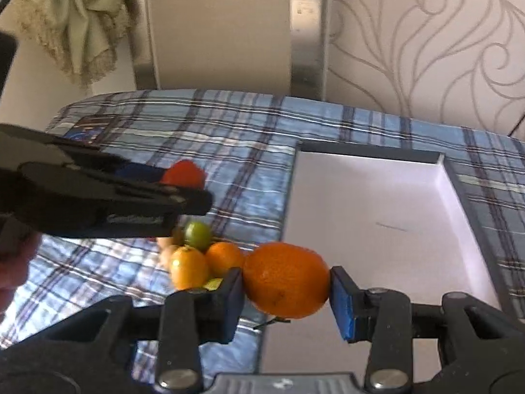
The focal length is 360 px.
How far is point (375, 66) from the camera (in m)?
0.614
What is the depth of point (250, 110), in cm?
52.1
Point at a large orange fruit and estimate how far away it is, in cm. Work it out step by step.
Pixel: (285, 277)
Opposite edges: (277, 315), (294, 245)
Size in the image = sqrt((294 - 277)^2 + (315 - 245)^2) = 72 px
Actual size: about 2.7 cm
Distance from the camera = focal length * actual size / size in the image = 360 * 2.7 / 72 = 13.5 cm
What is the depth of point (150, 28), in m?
0.622
